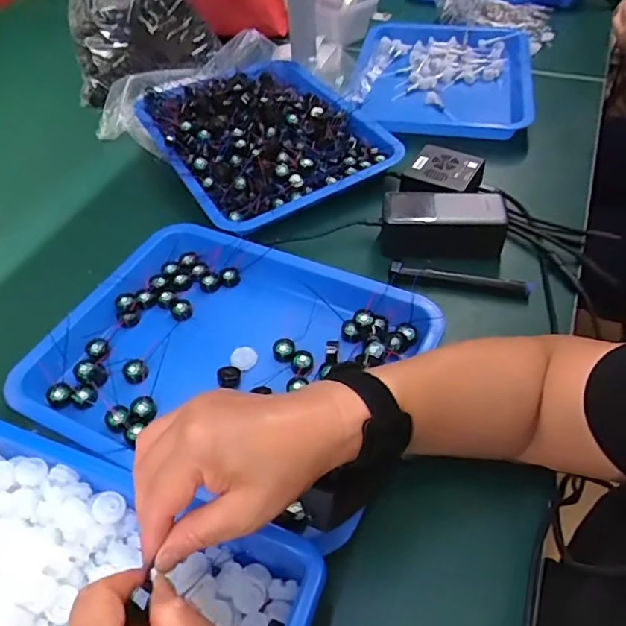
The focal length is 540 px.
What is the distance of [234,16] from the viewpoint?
0.99 m

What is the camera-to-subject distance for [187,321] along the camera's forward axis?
0.53 metres

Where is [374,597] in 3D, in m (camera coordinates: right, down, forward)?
(0.045, 0.207, 0.392)

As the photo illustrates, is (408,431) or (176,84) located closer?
(408,431)

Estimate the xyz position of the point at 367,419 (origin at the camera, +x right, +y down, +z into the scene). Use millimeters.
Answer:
(31, 61, 308)

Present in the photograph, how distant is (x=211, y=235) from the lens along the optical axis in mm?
591

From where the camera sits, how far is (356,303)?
536mm

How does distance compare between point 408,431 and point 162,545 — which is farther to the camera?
point 408,431

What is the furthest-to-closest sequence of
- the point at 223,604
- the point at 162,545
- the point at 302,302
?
the point at 302,302, the point at 223,604, the point at 162,545

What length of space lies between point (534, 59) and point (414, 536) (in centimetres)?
86.5

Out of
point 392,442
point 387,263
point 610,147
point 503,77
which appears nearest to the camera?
point 392,442

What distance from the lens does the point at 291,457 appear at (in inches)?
11.05

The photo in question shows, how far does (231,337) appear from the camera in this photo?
0.52 meters

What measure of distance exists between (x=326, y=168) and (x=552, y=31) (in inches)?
26.20

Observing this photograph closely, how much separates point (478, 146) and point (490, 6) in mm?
490

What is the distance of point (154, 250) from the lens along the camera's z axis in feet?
1.91

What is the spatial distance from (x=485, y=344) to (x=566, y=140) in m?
0.53

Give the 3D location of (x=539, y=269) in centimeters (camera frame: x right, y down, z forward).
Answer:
(25.0, -4.8, 59.4)

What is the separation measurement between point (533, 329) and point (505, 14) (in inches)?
31.30

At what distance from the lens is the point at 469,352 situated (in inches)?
15.26

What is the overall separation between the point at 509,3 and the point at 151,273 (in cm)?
95.4

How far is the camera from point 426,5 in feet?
3.64
